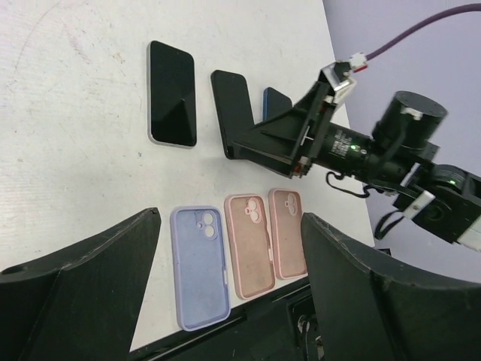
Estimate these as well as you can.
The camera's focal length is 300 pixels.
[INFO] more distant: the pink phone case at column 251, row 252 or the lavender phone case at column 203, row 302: The pink phone case.
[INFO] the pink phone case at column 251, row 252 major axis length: 15.2 centimeters.
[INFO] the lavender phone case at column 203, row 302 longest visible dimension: 15.3 centimeters.
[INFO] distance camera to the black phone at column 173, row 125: 40.0 centimeters.
